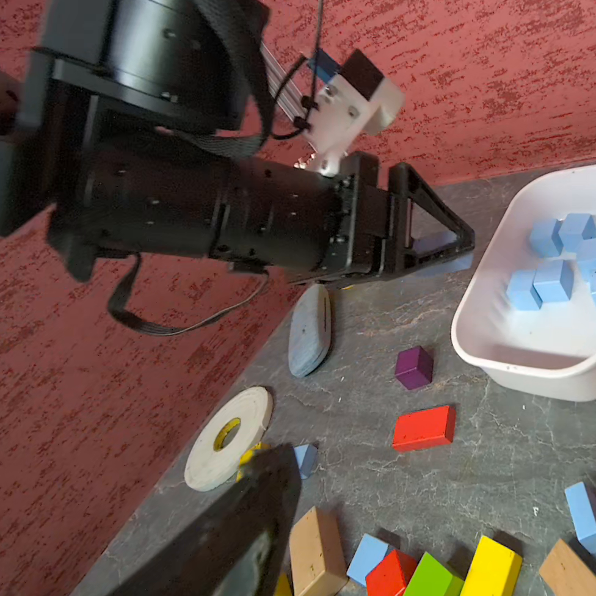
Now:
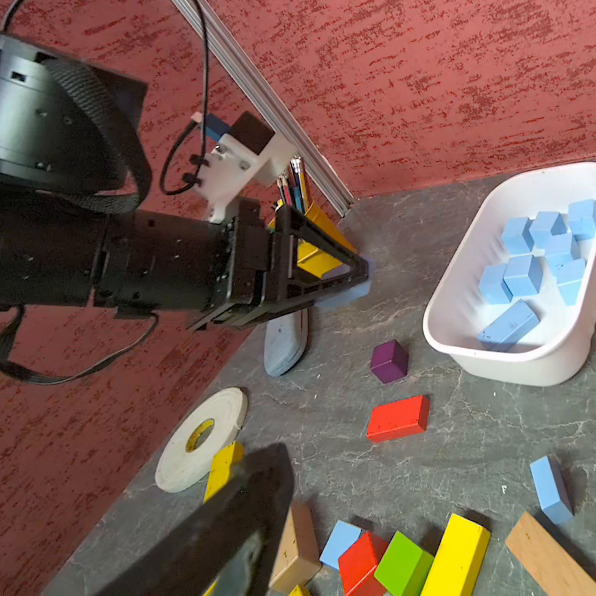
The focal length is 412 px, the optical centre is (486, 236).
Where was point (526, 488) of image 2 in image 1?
[559, 511]
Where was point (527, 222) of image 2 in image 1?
[557, 224]
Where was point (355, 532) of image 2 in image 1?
[383, 547]
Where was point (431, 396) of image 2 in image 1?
[457, 406]
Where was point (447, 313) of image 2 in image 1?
[475, 319]
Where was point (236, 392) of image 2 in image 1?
[261, 392]
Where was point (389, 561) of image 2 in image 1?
[418, 583]
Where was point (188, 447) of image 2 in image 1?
[216, 446]
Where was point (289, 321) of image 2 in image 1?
[313, 321]
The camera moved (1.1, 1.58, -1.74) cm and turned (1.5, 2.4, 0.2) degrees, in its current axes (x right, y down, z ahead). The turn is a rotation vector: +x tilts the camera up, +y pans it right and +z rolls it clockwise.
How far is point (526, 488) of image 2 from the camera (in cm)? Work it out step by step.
Match in image 1: (559, 511)
Lens distortion: small, but non-square pixels can throw off triangulation
Depth ≈ 31.9 cm
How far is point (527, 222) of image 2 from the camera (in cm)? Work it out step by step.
Match in image 1: (557, 224)
Lens distortion: small
Without the rotation = (557, 224) rotated by (-1.5, -2.4, -0.2) degrees = (539, 235)
Parallax in y = 235 - 222 = 13 px
Pixels from centre = 235 - 236 = -1 px
Depth = (focal length · move down - pixels from centre · move ahead) / parallax = (412 · 1.58 - (-1) · (-1.74)) / 13 = (650.96 - 1.74) / 13 = 649.22 / 13 = 49.9 cm
